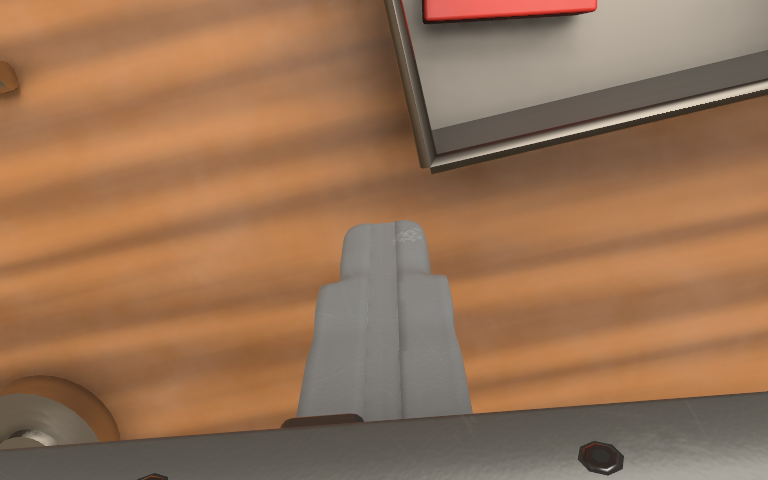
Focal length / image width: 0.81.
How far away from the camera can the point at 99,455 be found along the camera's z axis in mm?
76

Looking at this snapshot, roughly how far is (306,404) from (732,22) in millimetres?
322

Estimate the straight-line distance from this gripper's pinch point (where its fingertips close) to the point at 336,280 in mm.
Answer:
211

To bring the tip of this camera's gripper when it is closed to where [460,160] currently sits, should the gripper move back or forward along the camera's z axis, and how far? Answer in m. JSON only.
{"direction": "forward", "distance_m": 0.090}

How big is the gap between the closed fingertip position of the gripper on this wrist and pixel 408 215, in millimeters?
196

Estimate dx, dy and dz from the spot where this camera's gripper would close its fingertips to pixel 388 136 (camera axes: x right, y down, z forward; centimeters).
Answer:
(0.2, -6.1, 18.2)

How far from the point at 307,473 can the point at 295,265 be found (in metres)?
0.303

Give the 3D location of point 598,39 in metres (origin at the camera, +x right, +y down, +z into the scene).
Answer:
(0.111, -0.104, 0.324)

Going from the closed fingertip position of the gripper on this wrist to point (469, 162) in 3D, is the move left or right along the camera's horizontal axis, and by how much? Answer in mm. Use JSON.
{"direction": "right", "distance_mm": 34}

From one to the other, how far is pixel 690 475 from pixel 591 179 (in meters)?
0.301

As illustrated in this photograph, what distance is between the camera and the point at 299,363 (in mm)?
389

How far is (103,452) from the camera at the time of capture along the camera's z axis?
7.6 centimetres

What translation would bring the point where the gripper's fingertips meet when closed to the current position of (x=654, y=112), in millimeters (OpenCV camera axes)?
(106, -54, 82)

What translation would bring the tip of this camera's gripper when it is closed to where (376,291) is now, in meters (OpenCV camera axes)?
(-0.002, 0.006, -0.035)

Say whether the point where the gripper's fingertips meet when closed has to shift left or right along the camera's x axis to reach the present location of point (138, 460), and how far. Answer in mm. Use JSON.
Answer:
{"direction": "left", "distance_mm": 30}

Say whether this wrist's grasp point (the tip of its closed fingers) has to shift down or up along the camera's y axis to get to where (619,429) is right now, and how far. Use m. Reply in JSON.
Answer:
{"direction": "down", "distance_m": 0.017}

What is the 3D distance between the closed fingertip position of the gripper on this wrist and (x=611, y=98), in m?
0.181

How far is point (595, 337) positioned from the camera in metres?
0.376

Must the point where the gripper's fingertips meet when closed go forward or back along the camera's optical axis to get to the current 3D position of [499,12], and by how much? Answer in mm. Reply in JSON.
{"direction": "forward", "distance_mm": 125}

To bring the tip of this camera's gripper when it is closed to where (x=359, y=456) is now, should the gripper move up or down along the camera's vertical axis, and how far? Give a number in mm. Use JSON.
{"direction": "down", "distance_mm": 21}
